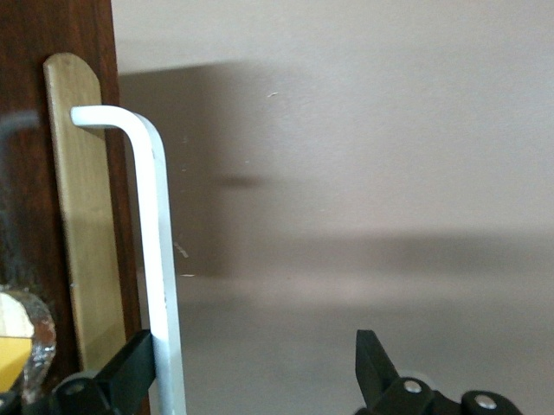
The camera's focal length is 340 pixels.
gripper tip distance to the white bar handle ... 0.11 meters
